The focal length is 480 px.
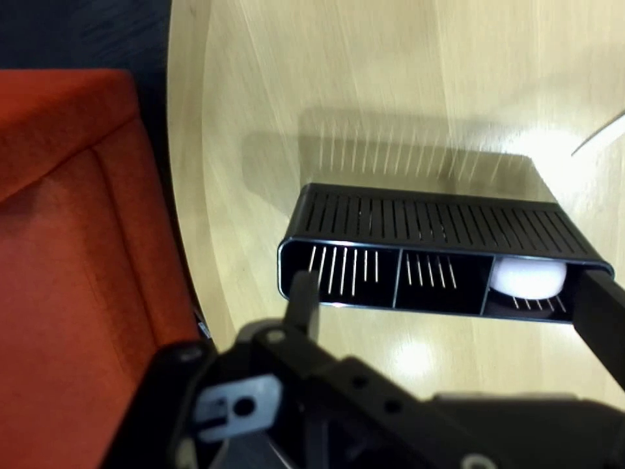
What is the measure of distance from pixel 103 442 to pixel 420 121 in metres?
0.754

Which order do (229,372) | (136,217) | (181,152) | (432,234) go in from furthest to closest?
(136,217), (181,152), (432,234), (229,372)

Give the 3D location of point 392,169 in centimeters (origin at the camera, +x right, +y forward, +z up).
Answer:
(7.4, 43.4, 6.0)

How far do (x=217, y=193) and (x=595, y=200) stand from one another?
1.188 ft

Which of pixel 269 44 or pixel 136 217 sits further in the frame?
pixel 136 217

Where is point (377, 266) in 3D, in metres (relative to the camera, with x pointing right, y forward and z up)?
(0.058, 0.418, -0.028)

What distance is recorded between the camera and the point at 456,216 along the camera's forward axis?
1.307 ft

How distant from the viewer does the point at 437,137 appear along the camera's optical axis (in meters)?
0.415

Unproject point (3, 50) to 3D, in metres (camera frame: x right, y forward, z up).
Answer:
(-0.581, 0.965, 0.349)

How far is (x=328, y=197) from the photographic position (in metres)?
0.421

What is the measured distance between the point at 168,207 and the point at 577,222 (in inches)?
27.96

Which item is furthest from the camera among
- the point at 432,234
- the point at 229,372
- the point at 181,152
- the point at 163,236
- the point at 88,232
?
the point at 163,236

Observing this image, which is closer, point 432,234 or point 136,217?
point 432,234

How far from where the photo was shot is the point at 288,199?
18.16 inches

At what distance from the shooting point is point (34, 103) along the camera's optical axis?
0.607 metres

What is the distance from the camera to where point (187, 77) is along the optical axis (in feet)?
1.344

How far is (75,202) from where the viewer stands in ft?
2.117

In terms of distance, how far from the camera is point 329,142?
427mm

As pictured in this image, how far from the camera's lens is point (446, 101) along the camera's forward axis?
0.400m

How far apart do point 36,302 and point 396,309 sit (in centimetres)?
53.5

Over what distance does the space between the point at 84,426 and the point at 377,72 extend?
2.435 feet

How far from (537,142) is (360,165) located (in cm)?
16.0
